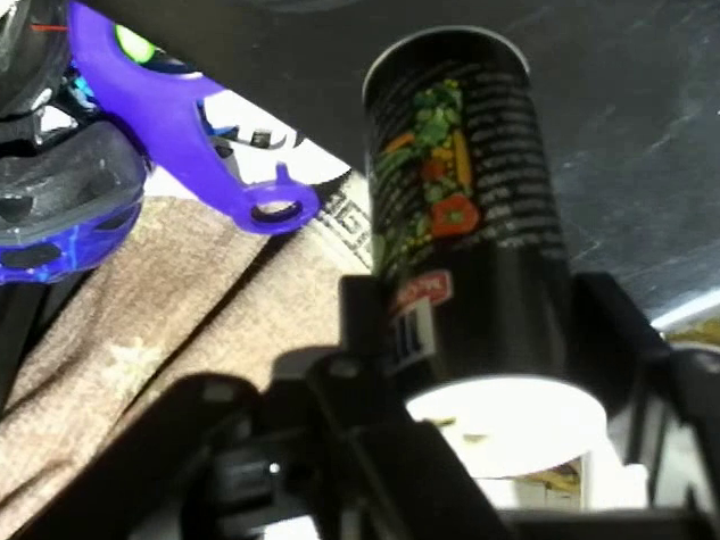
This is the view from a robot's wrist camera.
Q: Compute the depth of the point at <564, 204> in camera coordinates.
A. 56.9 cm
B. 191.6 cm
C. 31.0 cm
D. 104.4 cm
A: C. 31.0 cm
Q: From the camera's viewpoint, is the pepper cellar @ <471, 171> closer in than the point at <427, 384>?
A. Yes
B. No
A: B. No
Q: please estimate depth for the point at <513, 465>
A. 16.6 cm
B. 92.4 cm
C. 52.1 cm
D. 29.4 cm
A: A. 16.6 cm
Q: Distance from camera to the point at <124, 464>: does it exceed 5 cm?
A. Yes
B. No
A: A. Yes
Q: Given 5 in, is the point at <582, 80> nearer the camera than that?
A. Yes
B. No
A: B. No
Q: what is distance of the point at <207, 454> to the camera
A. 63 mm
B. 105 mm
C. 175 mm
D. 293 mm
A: B. 105 mm
